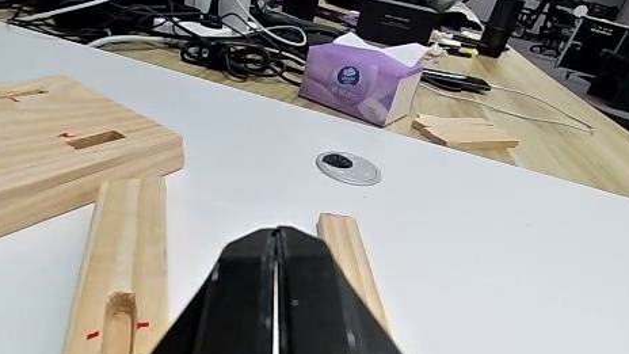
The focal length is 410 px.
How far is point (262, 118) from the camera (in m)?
0.410
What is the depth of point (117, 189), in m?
0.229
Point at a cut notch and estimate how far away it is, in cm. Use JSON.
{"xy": [121, 311], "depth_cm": 17.1}
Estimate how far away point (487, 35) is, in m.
1.248
